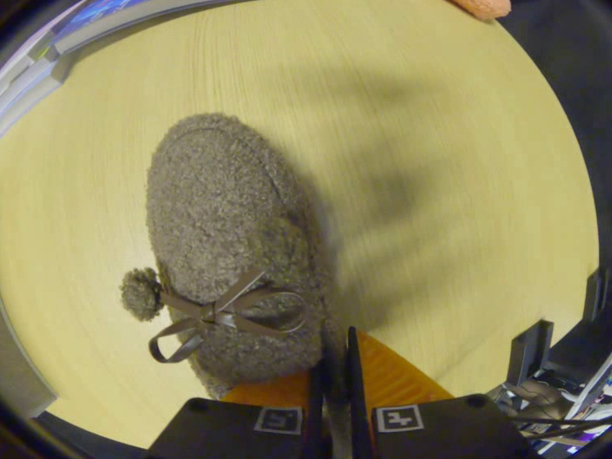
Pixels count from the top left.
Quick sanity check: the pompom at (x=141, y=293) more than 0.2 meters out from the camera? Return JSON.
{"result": false}

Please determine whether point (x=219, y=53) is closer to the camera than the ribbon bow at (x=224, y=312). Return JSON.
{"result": false}

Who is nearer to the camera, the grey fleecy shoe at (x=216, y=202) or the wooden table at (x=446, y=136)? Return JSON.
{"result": "grey fleecy shoe"}

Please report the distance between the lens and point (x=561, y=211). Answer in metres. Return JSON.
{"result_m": 0.199}

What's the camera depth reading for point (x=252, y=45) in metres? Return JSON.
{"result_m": 0.171}

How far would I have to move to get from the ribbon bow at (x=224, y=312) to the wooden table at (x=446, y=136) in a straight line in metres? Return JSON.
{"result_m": 0.209}

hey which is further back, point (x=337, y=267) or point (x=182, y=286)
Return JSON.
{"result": "point (x=337, y=267)"}

